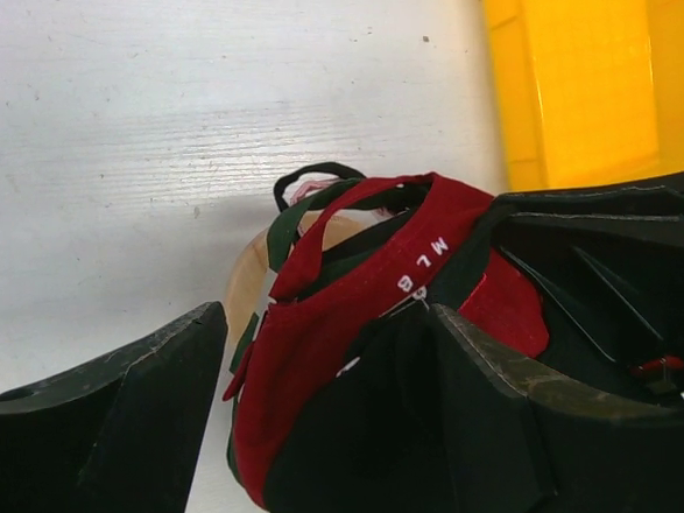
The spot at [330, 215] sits 19.1 centimetres from the camera.
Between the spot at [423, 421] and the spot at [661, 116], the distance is 54.9 centimetres.
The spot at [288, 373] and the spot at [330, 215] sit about 6.7 centimetres from each other.
